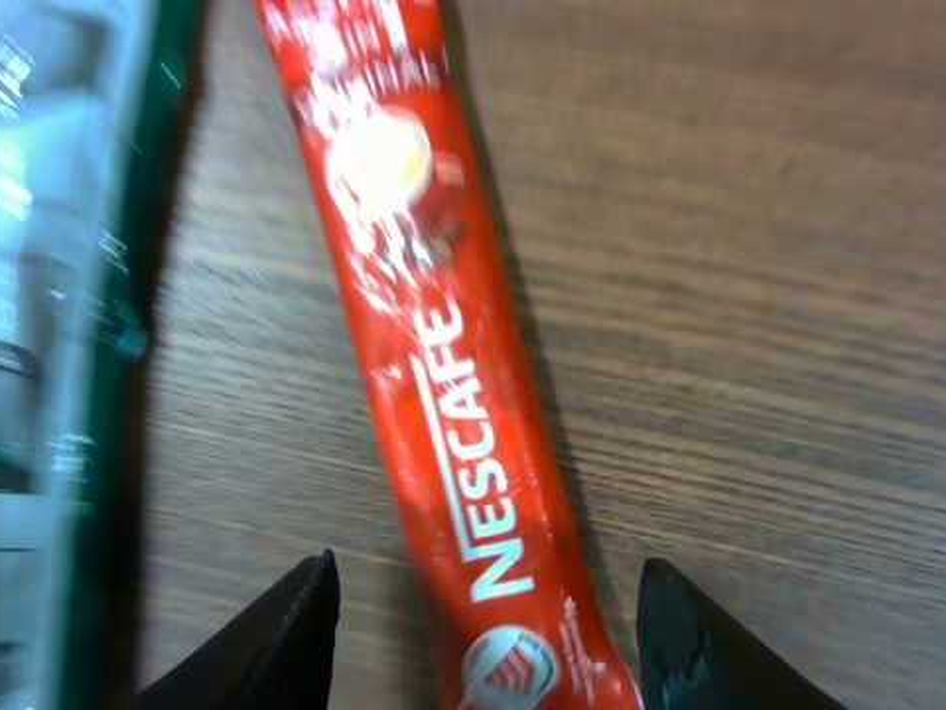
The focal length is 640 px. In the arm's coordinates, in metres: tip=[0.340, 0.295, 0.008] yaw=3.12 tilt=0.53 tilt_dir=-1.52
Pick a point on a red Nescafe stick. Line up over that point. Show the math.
Red Nescafe stick: pixel (436, 397)
Spot straight below the gripper: (486, 579)
Gap right in the image ≈ -0.009 m
Gap up in the image ≈ 0.028 m
Image right, in the arm's axes = (cos(yaw), sin(yaw)) = (cos(3.12), sin(3.12)) = (-1.000, 0.022)
Image up, in the arm's axes = (-sin(yaw), cos(yaw)) = (-0.022, -1.000)
Move = gap right × image right + gap up × image up = -0.009 × (-1.000, 0.022) + 0.028 × (-0.022, -1.000) = (0.008, -0.028) m
Target = tip + move = (0.340, 0.295) + (0.008, -0.028) = (0.348, 0.267) m
Length of the move = √(0.008² + (-0.028)²) = 0.029 m
Lined up before the move (within 0.02 m)? 0.029 ≥ 0.02, so no
